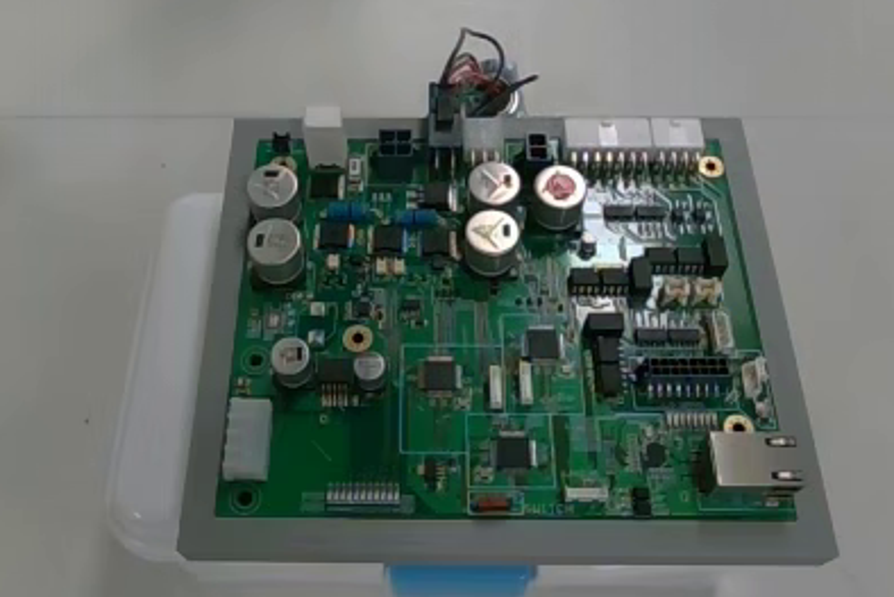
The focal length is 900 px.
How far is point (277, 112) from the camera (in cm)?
52.4
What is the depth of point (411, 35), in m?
0.557
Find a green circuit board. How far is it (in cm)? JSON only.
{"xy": [579, 375], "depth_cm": 28.2}
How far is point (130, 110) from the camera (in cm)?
52.7
